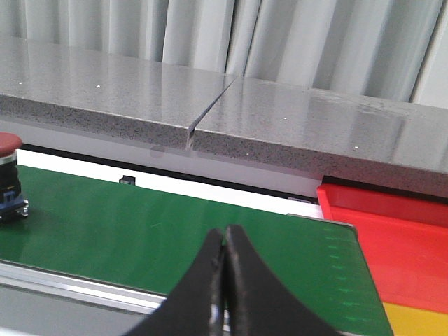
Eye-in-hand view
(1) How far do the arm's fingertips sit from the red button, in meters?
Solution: I'd put it at 0.239 m.
